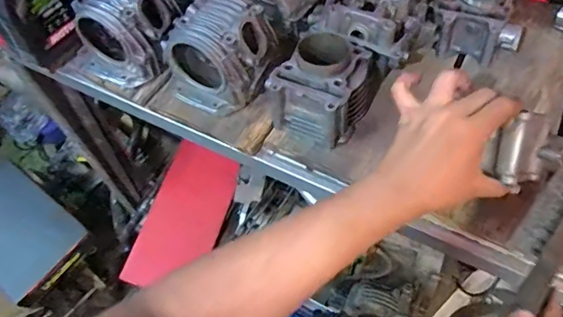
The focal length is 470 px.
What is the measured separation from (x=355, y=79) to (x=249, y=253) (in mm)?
267

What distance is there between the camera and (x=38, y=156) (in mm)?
1927

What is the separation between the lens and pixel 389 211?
415 millimetres

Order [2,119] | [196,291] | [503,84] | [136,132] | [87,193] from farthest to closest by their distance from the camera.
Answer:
1. [2,119]
2. [87,193]
3. [136,132]
4. [503,84]
5. [196,291]

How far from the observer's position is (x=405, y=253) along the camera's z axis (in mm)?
897

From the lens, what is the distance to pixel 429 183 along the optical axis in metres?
0.412

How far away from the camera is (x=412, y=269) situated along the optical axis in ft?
2.903

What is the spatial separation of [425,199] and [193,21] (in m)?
0.361

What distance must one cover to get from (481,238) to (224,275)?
11.76 inches

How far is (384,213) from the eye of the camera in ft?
1.362

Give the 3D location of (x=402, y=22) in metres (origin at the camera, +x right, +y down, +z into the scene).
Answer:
(0.166, -0.185, 0.626)

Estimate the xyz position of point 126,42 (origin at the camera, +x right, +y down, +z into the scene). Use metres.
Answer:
(-0.206, -0.156, 0.642)

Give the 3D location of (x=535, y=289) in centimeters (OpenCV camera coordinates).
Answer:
(22.9, 11.7, 41.9)

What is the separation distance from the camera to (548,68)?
25.44 inches

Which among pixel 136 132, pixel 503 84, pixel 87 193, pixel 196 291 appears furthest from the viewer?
pixel 87 193

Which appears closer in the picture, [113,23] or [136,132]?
[113,23]

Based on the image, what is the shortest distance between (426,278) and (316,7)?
531mm

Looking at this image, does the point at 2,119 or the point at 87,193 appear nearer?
the point at 87,193

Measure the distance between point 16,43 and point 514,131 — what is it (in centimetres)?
62.5

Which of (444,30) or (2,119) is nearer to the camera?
(444,30)

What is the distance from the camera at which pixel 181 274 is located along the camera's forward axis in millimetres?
428

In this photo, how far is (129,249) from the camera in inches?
44.95

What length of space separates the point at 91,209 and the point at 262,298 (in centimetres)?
138.0
